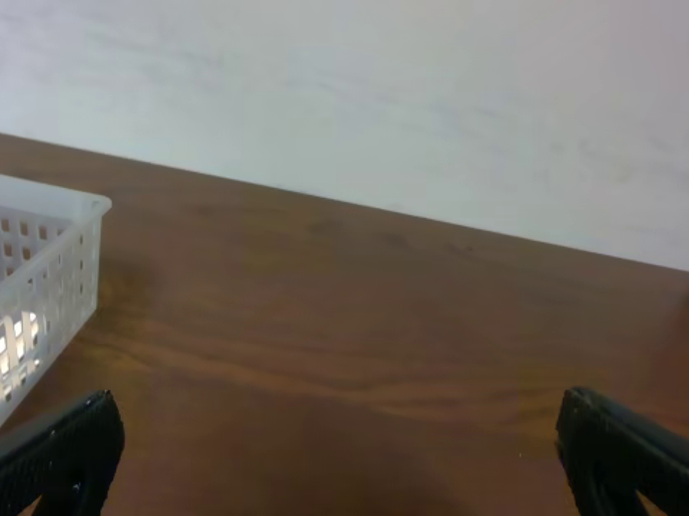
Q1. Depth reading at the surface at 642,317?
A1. It's 528 millimetres away.

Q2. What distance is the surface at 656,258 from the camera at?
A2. It's about 662 millimetres away.

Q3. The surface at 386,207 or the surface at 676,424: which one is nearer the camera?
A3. The surface at 676,424 is closer.

